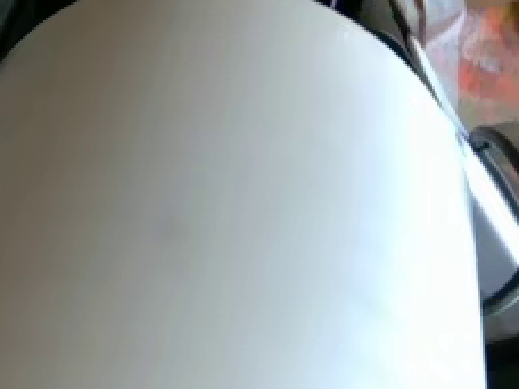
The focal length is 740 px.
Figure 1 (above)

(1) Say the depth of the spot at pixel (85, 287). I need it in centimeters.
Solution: 6.2
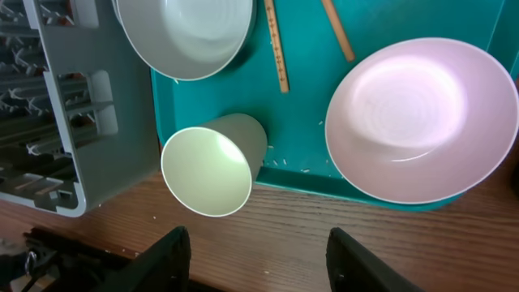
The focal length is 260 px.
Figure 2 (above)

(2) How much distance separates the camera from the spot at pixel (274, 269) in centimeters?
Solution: 33.0
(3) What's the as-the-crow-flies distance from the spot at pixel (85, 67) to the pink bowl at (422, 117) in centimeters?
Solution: 28.1
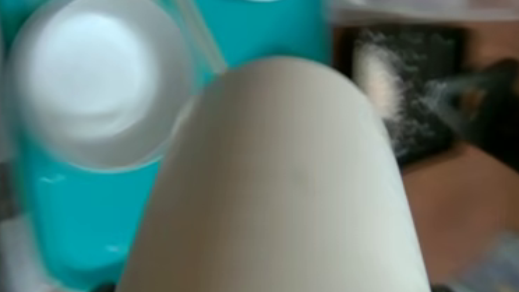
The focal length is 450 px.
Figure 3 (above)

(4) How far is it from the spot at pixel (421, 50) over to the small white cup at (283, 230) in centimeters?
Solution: 59.5
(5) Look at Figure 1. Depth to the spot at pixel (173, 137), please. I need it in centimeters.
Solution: 7.4
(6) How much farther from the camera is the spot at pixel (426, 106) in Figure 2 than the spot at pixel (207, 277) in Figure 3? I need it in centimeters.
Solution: 14.1
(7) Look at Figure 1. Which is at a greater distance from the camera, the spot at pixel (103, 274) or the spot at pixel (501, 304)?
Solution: spot at pixel (501, 304)
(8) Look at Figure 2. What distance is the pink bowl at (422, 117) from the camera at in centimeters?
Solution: 21.3
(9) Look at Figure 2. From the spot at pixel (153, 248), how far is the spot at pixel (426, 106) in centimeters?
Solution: 22.0
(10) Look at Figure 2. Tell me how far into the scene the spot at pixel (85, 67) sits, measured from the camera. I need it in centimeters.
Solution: 21.8
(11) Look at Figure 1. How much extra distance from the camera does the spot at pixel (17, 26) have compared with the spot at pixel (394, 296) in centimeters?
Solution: 4.1
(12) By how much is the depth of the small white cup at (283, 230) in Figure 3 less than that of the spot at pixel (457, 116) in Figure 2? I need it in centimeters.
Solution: 13.1
